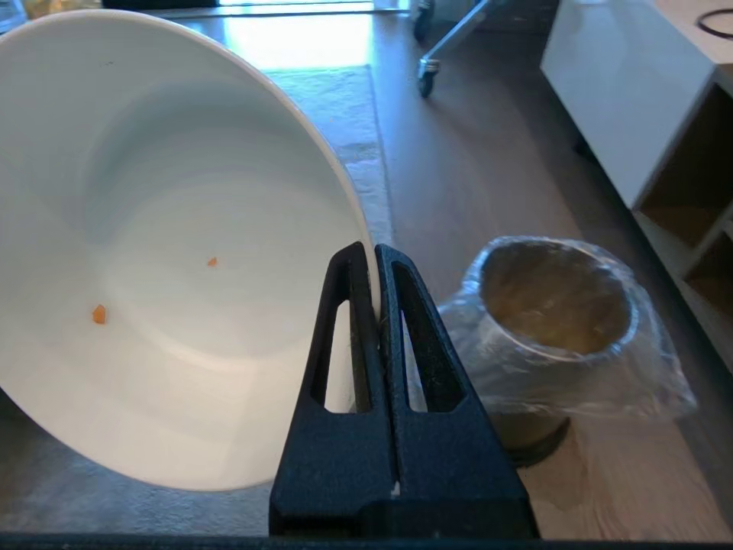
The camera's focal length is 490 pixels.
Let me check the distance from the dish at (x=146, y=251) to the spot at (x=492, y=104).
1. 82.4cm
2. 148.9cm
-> 2. 148.9cm
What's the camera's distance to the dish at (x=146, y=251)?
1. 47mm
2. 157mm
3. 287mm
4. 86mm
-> 2. 157mm
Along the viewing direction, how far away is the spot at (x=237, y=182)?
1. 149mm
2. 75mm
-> 1. 149mm
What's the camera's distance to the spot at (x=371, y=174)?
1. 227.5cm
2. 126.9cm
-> 2. 126.9cm
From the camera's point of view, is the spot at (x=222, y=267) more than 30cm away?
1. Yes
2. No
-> 2. No
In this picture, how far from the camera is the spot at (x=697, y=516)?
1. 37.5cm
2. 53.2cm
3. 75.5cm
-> 3. 75.5cm
